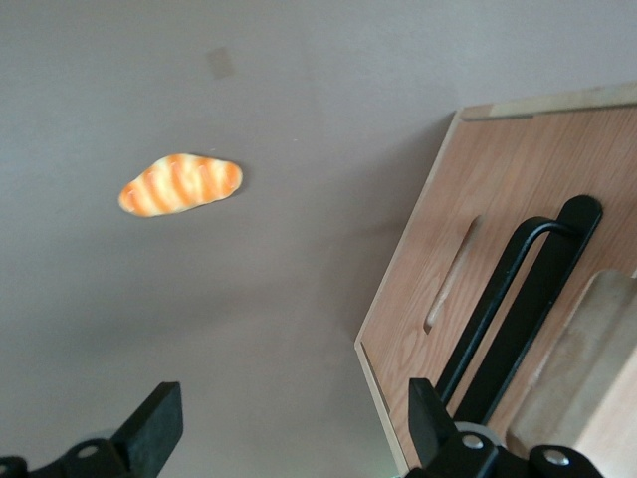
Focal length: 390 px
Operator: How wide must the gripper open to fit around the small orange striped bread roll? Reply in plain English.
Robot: Close to 60 mm.
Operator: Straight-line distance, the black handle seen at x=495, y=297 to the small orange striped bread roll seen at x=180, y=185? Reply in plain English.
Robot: Approximately 331 mm.
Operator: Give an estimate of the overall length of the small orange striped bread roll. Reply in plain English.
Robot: 133 mm end to end.
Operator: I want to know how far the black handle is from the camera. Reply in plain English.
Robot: Looks like 240 mm.
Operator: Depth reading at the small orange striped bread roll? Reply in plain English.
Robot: Its depth is about 419 mm.
